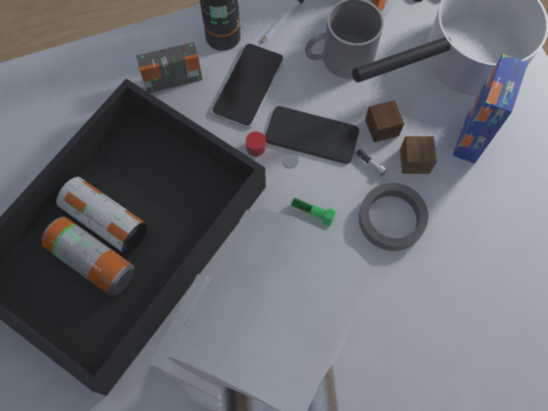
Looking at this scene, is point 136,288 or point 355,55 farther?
point 355,55

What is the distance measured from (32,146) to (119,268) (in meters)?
0.28

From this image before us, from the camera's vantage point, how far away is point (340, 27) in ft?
3.50

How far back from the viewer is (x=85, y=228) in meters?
0.96

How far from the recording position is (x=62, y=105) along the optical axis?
1.04m

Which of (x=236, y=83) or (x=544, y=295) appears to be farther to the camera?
(x=236, y=83)

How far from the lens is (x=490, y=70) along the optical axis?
979mm

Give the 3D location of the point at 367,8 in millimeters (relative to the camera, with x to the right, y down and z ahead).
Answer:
(149, -313, 1015)

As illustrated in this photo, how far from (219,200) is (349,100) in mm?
274

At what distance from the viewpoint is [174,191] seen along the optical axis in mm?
987

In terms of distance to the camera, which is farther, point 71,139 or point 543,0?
point 543,0

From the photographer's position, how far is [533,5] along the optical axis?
1.02 m

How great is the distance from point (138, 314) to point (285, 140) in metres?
0.35

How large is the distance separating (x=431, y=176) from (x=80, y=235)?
537mm

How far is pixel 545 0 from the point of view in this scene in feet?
7.22

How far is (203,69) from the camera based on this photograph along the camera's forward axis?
1.07 metres

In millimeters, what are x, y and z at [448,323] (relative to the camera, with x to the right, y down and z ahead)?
(251, 169, 920)
